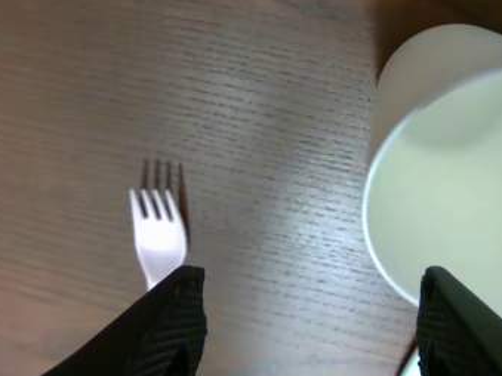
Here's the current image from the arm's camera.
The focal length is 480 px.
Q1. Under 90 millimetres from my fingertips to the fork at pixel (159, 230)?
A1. Nope

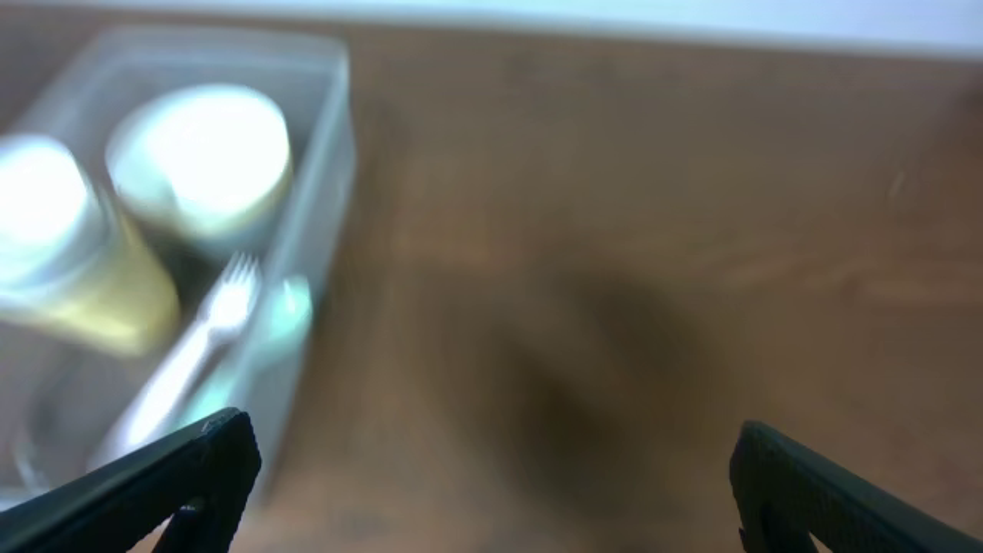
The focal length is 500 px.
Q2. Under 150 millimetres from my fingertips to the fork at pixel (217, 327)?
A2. Nope

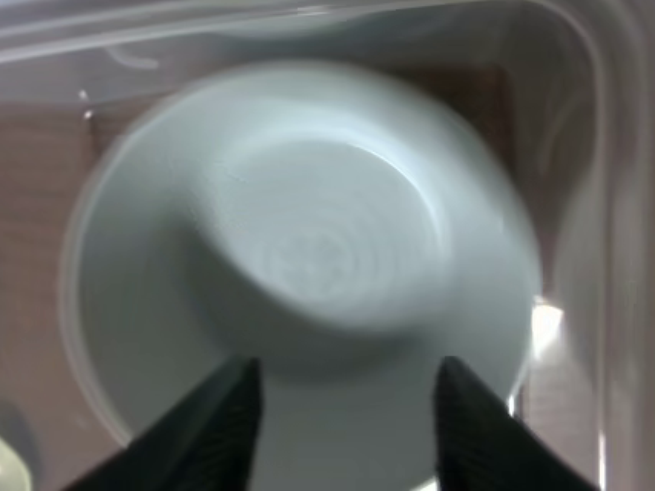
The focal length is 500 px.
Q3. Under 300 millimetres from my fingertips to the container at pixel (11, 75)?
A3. Yep

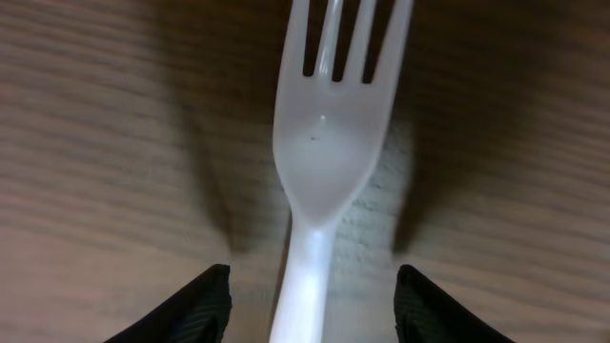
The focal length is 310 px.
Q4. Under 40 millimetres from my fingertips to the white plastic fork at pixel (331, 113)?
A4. Nope

